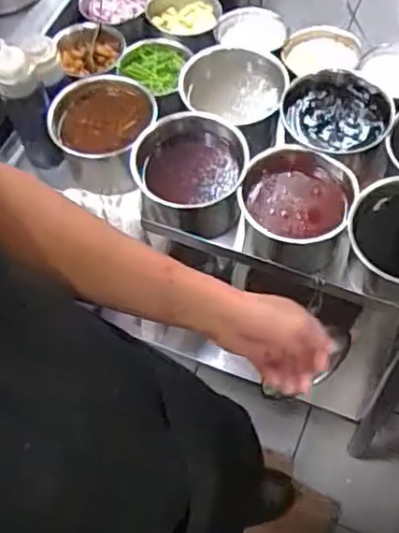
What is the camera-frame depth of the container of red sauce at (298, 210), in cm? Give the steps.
Edges: (313, 151), (281, 265)
True span across the line of sight ≈ 16.4 cm
Apparent span = √((313 − 281)² + (265 − 151)²) = 118 px
Focal length ≈ 630 px
Distance = focal length × true span / apparent span = 630 × 16.4 / 118 = 87.6 cm
